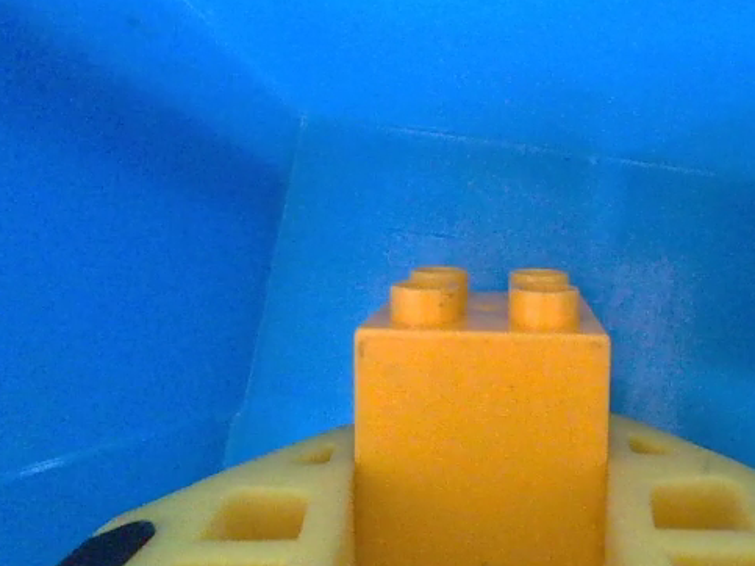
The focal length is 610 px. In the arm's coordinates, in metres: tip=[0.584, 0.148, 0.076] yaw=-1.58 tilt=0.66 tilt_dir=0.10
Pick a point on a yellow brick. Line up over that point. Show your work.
Yellow brick: at (483, 411)
Going straight down, the gripper lands at: (476, 455)
Offset right in the picture ≈ 0.002 m
Offset up in the picture ≈ 0.008 m
Picture right, in the arm's axes = (cos(yaw), sin(yaw)) = (cos(-1.58), sin(-1.58)) = (-0.009, -1.000)
Picture up, in the arm's axes = (-sin(yaw), cos(yaw)) = (1.000, -0.009)
Move = offset right × picture right + offset up × picture up = 0.002 × (-0.009, -1.000) + 0.008 × (1.000, -0.009) = (0.008, -0.002) m
Goal = tip + move = (0.584, 0.148) + (0.008, -0.002) = (0.592, 0.146) m
Length of the move = √(0.008² + (-0.002)²) = 0.008 m
Lined up to begin with (within 0.02 m)? 0.008 < 0.02, so yes
